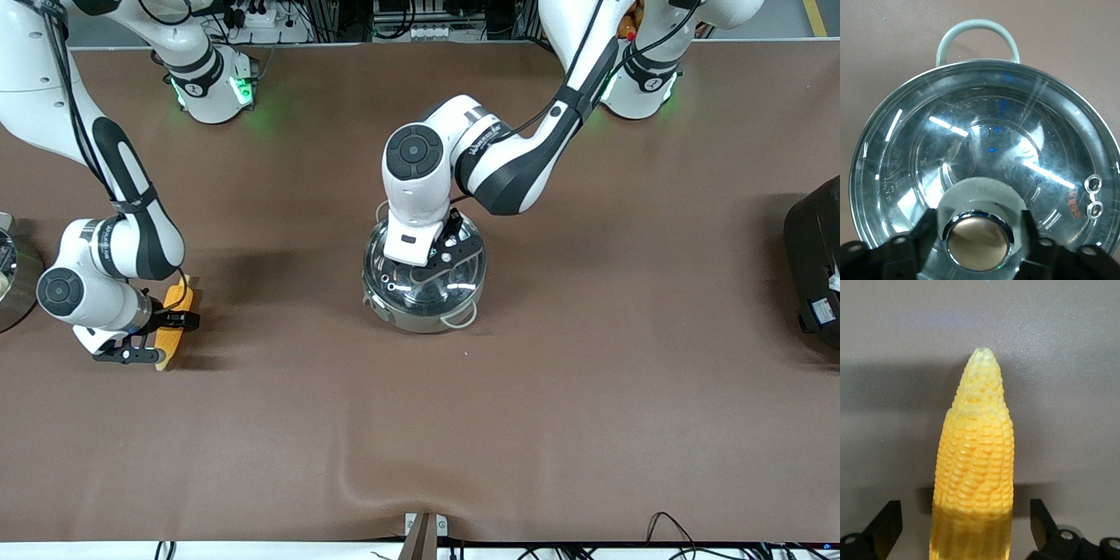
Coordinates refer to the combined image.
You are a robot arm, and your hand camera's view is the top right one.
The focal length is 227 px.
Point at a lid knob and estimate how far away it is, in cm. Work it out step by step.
Location: (979, 236)
Opposite edges: (953, 226), (1002, 261)
Span in the image = √((1002 − 953)² + (261 − 226)²) = 60 px
Real span ≈ 3.9 cm
Depth = focal length × real span ÷ span in the image = 227 × 3.9 ÷ 60 = 14.8 cm
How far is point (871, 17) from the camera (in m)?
0.300
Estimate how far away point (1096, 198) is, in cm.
19.4
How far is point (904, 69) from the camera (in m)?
0.310
